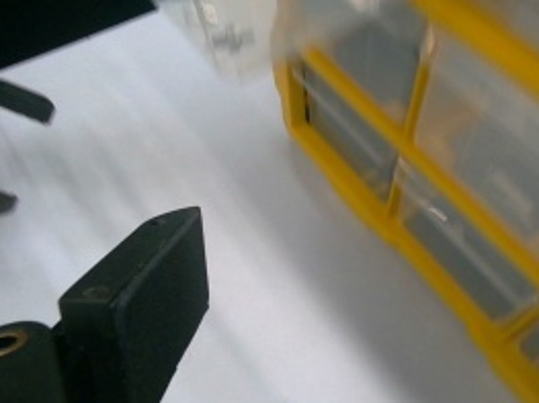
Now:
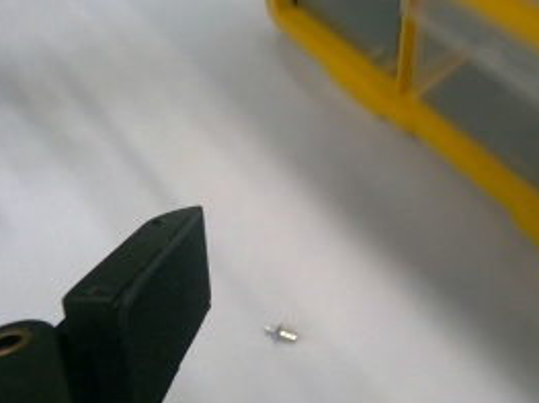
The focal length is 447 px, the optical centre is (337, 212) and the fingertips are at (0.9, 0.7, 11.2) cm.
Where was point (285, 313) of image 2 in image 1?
[286, 395]
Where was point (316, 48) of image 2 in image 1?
[322, 162]
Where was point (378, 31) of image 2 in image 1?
[372, 158]
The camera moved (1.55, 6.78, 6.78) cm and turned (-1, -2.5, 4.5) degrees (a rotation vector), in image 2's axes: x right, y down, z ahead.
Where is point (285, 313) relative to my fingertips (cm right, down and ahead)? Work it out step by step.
Match in image 1: (286, 395)
Lens distortion: small
With the camera's turn undone = (286, 395) rotated by (1, 2.5, -4.5) degrees = (320, 388)
Shift in y = 388 - 313 = 75 px
Pixels from centre = 388 - 212 = 176 px
Depth = (focal length × move down - pixels from centre × move ahead) / shift = (447 × 6.78 - 176 × 6.78) / 75 = (3030.66 - 1193.28) / 75 = 1837.38 / 75 = 24.5 cm
Right of the camera = (x - centre x) × depth / focal length = (285 - 337) × 24.5 / 447 = -2.9 cm
Down from the camera = (y - centre y) × depth / focal length = (313 - 212) × 24.5 / 447 = 5.5 cm
From the fingertips = (right, down, depth) - fingertips = (-2.9, 5.5, 24.5) - (0.9, 0.7, 11.2) = (-3.8, 4.8, 13.3) cm
Between the fingers? no
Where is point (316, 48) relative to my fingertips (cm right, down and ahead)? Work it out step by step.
Match in image 1: (322, 162)
Lens distortion: small
With the camera's turn undone = (322, 162) rotated by (1, 2.5, -4.5) degrees = (337, 155)
Shift in y = 155 - 48 = 107 px
Pixels from centre = 155 - 212 = -57 px
Depth = (focal length × move down - pixels from centre × move ahead) / shift = (447 × 6.78 - (-57) × 6.78) / 107 = (3030.66 - (-386.46)) / 107 = 3417.12 / 107 = 31.9 cm
Right of the camera = (x - centre x) × depth / focal length = (316 - 337) × 31.9 / 447 = -1.5 cm
Down from the camera = (y - centre y) × depth / focal length = (48 - 212) × 31.9 / 447 = -11.7 cm
From the fingertips = (right, down, depth) - fingertips = (-1.5, -11.7, 31.9) - (0.9, 0.7, 11.2) = (-2.4, -12.4, 20.7) cm
Between the fingers? no
